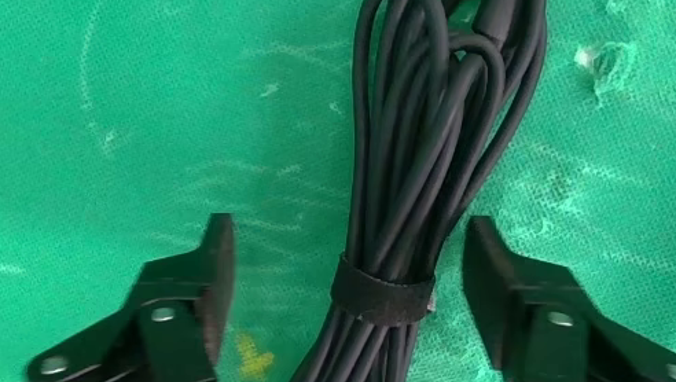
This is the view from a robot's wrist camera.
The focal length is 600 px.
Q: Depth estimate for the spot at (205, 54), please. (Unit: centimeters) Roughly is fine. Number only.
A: 16
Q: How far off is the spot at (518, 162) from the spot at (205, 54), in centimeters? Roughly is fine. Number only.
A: 9
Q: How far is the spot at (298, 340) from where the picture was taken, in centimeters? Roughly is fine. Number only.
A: 18
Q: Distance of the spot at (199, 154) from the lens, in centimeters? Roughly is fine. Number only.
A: 17
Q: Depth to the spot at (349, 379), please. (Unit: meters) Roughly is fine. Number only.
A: 0.16
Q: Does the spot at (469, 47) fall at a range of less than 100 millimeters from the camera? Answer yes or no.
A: no
